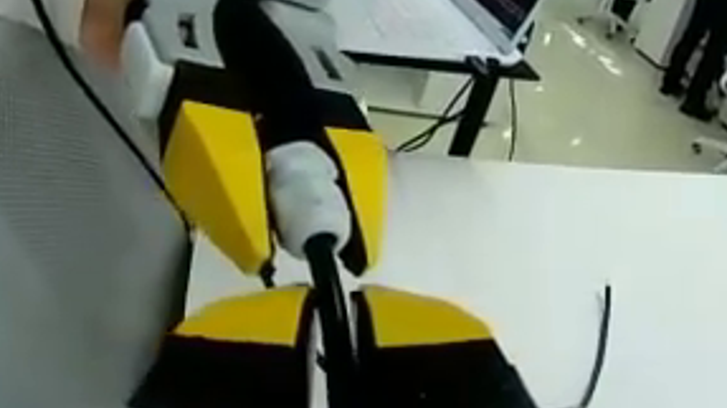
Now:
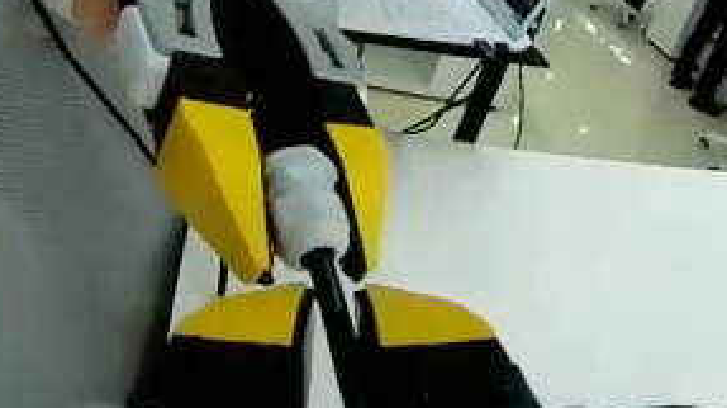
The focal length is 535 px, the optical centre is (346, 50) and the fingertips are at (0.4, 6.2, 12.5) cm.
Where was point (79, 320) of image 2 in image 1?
[84, 337]
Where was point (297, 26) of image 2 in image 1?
[296, 43]
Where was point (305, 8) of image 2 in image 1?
[303, 28]
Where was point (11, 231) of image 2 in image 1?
[20, 252]
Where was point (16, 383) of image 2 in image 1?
[26, 400]
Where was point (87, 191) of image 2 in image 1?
[94, 213]
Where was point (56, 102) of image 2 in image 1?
[65, 128]
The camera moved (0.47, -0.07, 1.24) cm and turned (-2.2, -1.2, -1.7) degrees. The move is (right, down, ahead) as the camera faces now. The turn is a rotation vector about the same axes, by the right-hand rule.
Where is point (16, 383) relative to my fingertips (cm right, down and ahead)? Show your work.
Same point in image 1: (26, 400)
Lens distortion: too large to triangulate
Depth by eye ≈ 19.7 cm
Right of the camera ≈ -17.1 cm
Down from the camera ≈ 17.2 cm
Offset = (right, down, depth) - fingertips = (-17.1, 17.2, 19.7) - (0.4, 6.2, 12.5) = (-17.5, 11.0, 7.2) cm
Is that point where the fingertips would close? no
